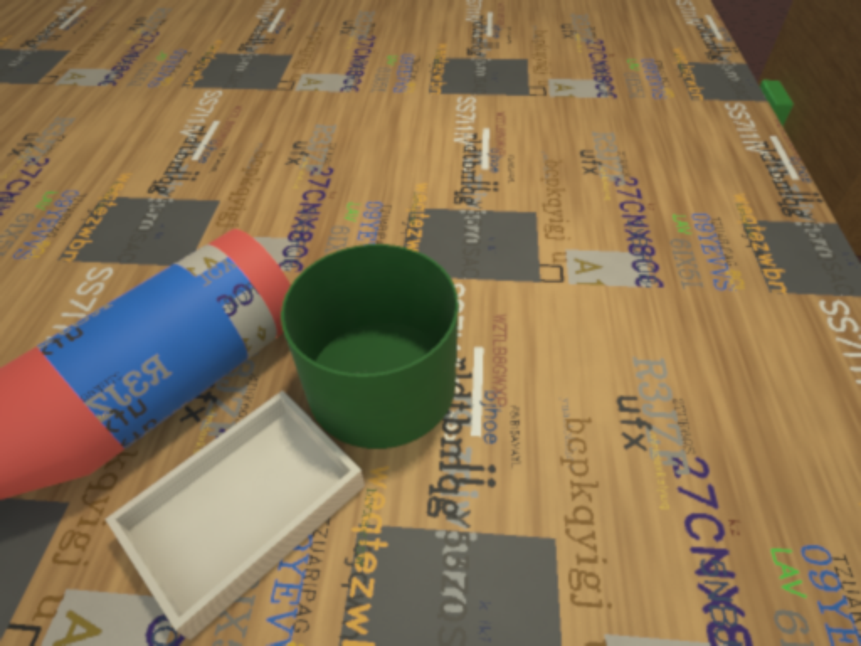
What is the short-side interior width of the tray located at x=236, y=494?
49 millimeters
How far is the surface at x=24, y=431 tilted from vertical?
44°
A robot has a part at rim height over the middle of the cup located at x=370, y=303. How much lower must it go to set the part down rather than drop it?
53 millimeters
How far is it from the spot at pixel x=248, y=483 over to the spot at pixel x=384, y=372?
83 millimeters
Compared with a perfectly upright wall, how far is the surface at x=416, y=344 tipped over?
90°
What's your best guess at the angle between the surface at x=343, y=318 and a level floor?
90°
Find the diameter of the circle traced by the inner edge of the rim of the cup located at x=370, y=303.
70 millimeters
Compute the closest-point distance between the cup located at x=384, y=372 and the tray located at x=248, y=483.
4 millimeters
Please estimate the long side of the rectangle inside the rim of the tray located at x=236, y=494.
77 millimeters
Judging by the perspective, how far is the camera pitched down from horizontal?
50°
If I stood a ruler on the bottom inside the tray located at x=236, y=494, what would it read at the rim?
12 millimeters
